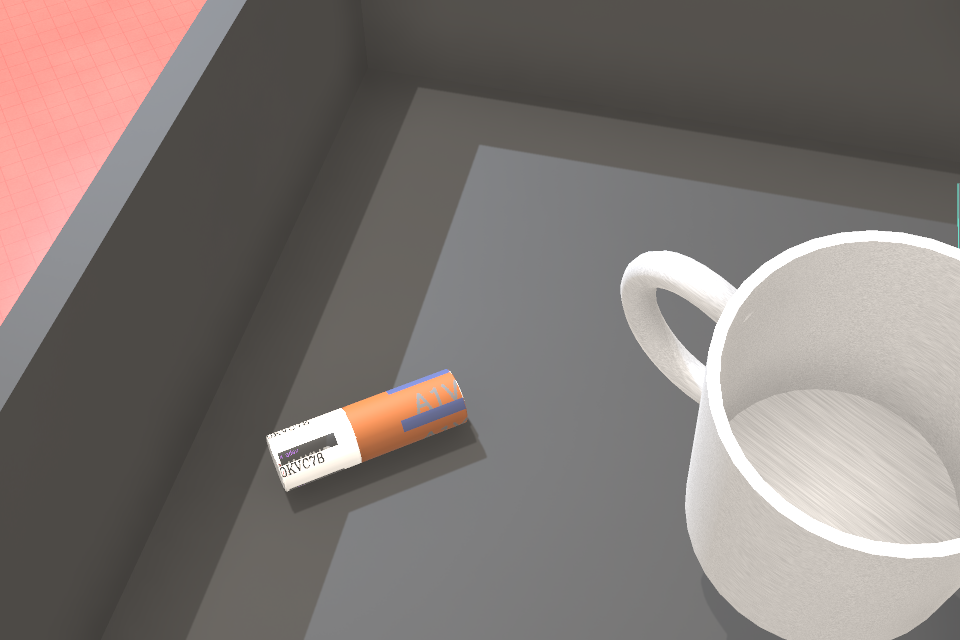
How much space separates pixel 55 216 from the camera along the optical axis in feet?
1.628

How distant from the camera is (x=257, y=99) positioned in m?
0.421

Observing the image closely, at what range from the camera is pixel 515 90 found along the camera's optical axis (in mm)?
539

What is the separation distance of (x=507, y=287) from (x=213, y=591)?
0.166 meters

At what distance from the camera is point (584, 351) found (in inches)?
17.57

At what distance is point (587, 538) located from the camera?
397 mm

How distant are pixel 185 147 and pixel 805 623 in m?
0.236

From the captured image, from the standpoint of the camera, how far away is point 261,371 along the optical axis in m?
0.442

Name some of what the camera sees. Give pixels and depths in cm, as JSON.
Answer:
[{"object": "mug", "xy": [821, 429], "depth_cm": 34.6}]

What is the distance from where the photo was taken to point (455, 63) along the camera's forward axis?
1.756 feet

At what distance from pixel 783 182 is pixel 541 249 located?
11.4 cm

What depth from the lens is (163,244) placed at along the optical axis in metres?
0.366

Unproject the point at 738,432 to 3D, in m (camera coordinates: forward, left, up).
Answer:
(0.348, -0.079, -0.034)

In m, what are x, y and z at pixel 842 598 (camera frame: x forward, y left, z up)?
(0.273, -0.087, -0.067)

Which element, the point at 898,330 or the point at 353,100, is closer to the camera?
the point at 898,330

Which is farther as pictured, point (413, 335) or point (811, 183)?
point (811, 183)

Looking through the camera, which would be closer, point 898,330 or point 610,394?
point 898,330

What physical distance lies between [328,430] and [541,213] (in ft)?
0.484
